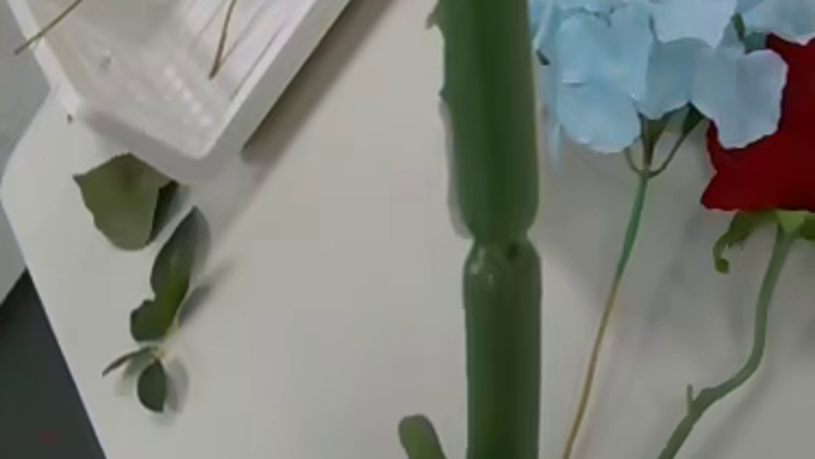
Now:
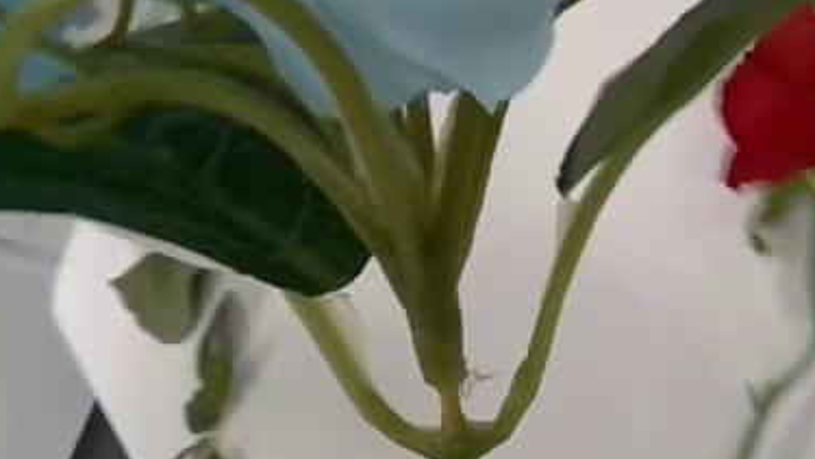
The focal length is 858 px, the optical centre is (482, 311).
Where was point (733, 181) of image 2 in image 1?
[712, 205]
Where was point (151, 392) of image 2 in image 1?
[97, 293]
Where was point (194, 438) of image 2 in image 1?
[137, 345]
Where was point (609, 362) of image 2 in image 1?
[563, 344]
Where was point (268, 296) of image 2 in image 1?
[237, 217]
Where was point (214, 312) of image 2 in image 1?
[177, 226]
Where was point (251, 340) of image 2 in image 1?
[212, 261]
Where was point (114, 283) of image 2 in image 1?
[78, 179]
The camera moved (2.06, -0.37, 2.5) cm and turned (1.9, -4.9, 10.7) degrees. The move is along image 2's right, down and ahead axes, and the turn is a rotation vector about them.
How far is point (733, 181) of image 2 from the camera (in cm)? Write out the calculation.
Match in image 1: (712, 205)
Lens distortion: small
With the camera's turn undone = (712, 205) rotated by (-1.9, 4.9, -10.7) degrees = (769, 183)
Disparity in x = 769 − 733 = 36 px
Pixels from centre = 769 − 482 = 287 px
Depth = (focal length × move right − pixels from centre × move ahead) ÷ disparity = (858 × 2.06 − 287 × 2.5) ÷ 36 = (1767.48 − 717.5) ÷ 36 = 1049.98 ÷ 36 = 29.2 cm
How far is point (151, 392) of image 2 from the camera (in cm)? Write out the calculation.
Match in image 1: (97, 293)
Lens distortion: small
With the camera's turn undone = (97, 293) rotated by (-1.9, 4.9, -10.7) degrees = (187, 384)
Disparity in x = 187 − 151 = 36 px
Pixels from centre = 187 − 482 = -295 px
Depth = (focal length × move right − pixels from centre × move ahead) ÷ disparity = (858 × 2.06 − (-295) × 2.5) ÷ 36 = (1767.48 − (-737.5)) ÷ 36 = 2504.98 ÷ 36 = 69.6 cm
